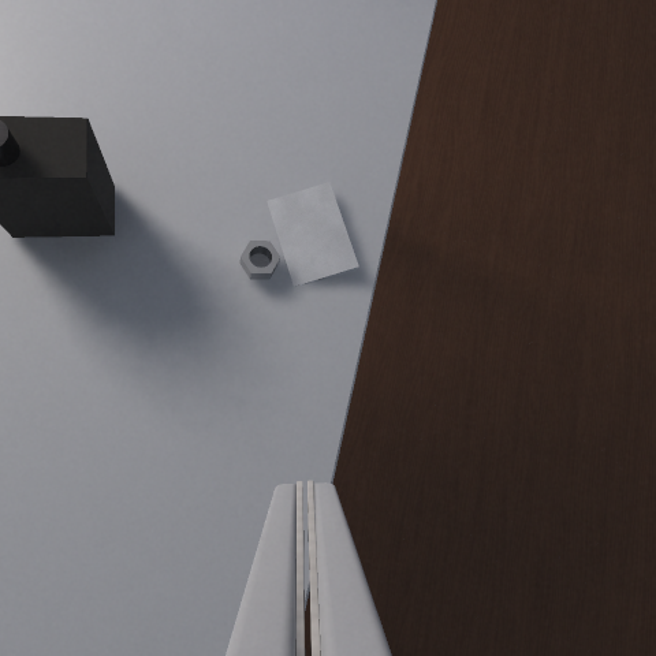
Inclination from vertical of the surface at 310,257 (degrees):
78
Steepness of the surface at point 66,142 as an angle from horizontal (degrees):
0
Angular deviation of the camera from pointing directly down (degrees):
19
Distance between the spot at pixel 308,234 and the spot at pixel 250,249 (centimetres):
5
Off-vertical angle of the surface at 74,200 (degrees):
0
